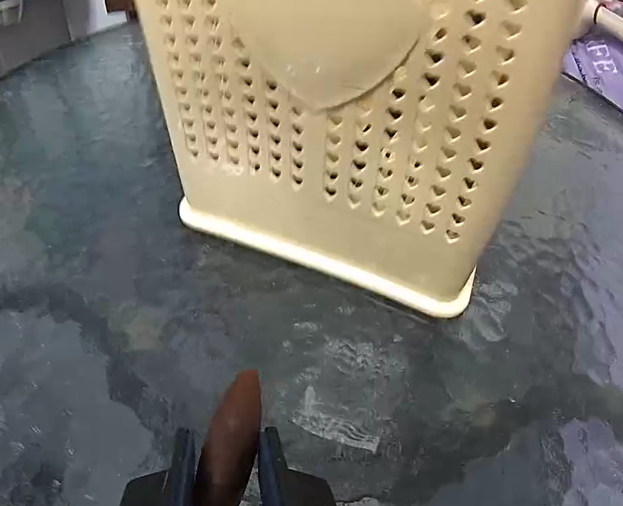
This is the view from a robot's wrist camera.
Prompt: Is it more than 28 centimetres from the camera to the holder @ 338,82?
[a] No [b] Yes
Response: [a]

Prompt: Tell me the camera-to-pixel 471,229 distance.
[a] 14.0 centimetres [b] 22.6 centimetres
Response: [a]

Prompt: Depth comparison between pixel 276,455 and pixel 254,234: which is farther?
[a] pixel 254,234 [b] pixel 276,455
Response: [a]

